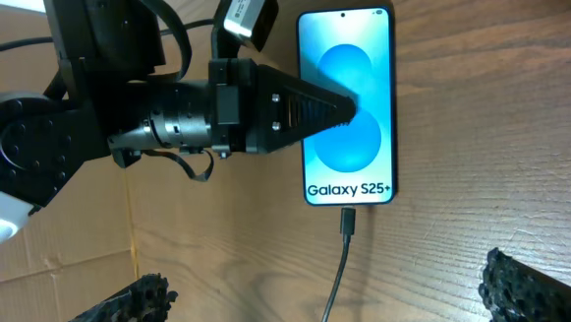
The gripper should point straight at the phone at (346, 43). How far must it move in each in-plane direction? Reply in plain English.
Adjust 2.7 cm to the right and 6.2 cm up.
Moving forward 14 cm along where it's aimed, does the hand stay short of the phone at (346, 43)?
Yes.
